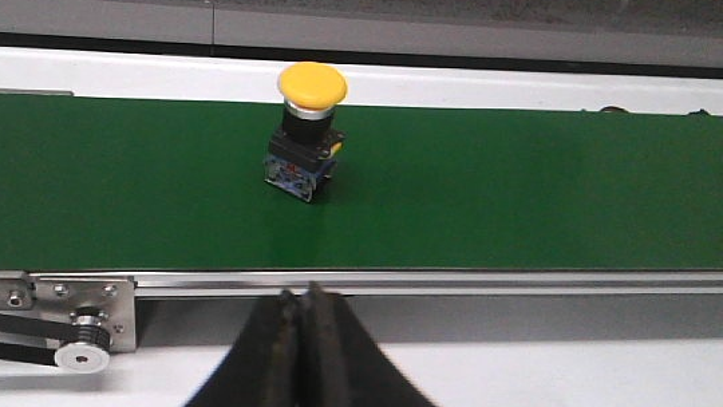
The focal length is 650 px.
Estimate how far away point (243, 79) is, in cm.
59.5
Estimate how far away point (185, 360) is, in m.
0.387
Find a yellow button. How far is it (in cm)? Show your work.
Pixel: (311, 85)
Endpoints: (278, 79), (345, 92)
Size in the image = √((345 − 278)² + (92 − 79)²) = 68 px
Physical size ≈ 3.6 cm
Distance from the camera = focal length × physical size / size in the image = 650 × 3.6 / 68 = 34.4 cm
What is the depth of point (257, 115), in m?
0.446
